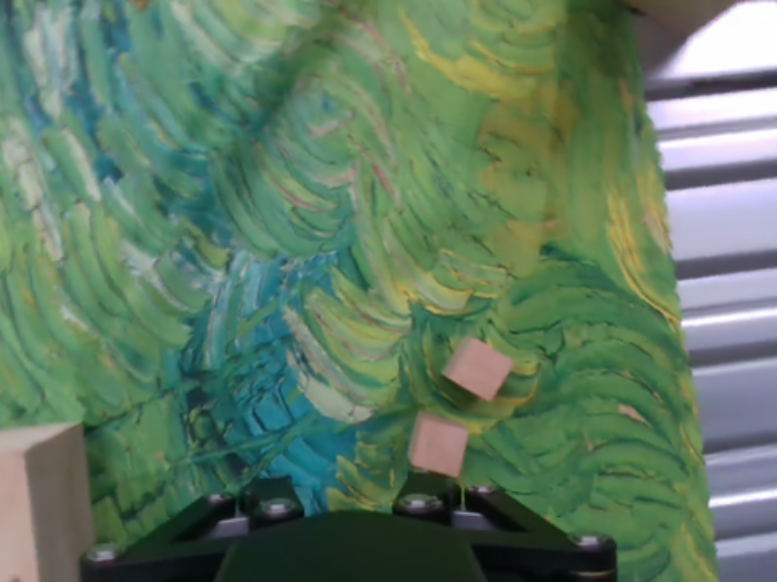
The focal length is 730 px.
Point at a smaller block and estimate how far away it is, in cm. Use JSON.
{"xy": [441, 435], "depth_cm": 30.0}
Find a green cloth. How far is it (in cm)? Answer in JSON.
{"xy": [211, 199], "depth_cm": 31.5}
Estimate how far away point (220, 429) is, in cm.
31.6
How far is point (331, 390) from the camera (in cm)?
31.7
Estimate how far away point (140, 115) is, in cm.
31.5
